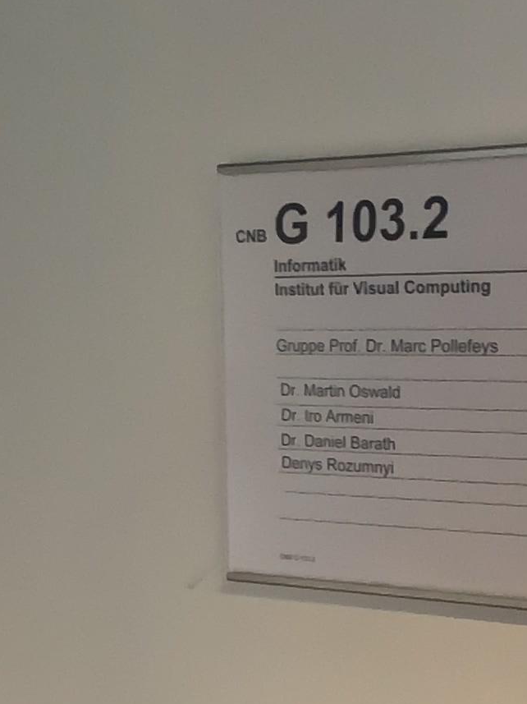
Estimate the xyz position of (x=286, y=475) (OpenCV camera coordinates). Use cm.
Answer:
(1, 6, 68)

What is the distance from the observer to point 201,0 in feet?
2.28

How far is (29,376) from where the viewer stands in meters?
0.76

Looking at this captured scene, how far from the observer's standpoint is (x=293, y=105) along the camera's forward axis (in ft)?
2.19

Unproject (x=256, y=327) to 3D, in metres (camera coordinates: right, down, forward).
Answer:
(0.00, -0.01, 0.69)

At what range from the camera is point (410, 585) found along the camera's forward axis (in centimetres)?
65

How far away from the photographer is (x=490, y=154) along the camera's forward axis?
0.62 meters

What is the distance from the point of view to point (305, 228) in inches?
26.3

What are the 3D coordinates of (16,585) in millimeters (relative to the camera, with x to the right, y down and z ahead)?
(-145, 137, 777)

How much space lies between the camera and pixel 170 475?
0.72m

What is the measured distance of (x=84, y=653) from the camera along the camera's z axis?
752 mm

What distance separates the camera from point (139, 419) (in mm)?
725
